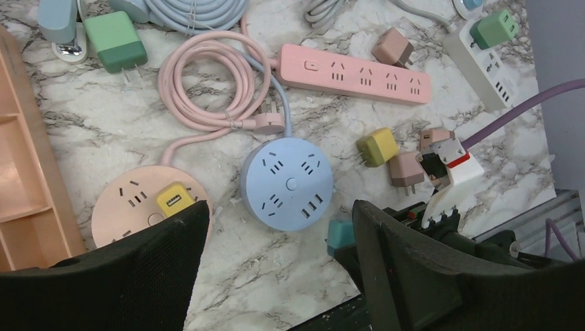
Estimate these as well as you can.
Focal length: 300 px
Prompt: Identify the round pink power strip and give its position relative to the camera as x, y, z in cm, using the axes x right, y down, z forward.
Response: (-15.8, 3.9, 28.0)

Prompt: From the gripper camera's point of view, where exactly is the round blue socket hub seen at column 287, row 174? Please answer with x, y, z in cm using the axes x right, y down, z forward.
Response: (-0.9, 0.5, 34.2)

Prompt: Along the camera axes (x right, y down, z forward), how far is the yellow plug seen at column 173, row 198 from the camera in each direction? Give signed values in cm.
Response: (-10.4, 2.5, 25.4)

